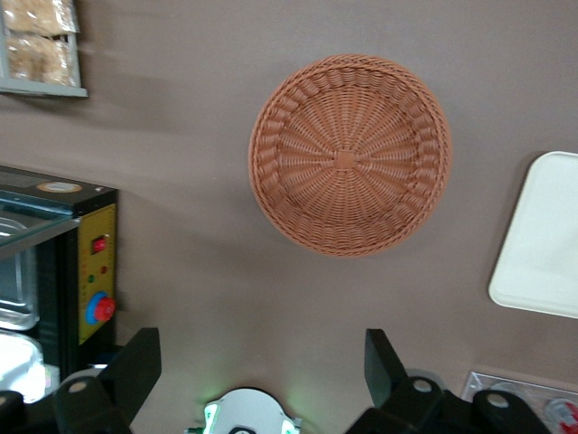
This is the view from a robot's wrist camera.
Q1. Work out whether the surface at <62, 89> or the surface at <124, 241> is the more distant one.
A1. surface at <124, 241>

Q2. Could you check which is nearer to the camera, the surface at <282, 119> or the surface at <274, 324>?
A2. surface at <282, 119>

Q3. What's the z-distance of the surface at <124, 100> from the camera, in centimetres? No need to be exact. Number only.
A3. 57

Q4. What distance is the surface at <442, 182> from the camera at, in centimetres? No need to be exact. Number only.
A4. 50

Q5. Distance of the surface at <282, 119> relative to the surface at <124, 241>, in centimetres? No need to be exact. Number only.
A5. 37

